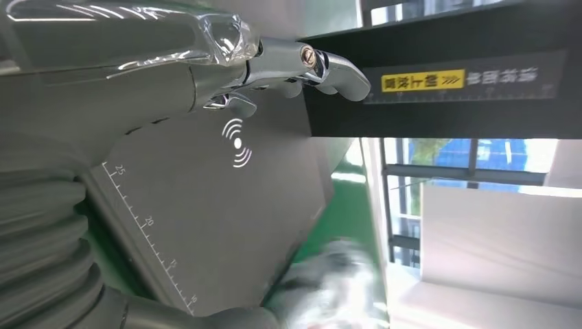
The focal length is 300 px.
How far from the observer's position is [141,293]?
23.4 cm
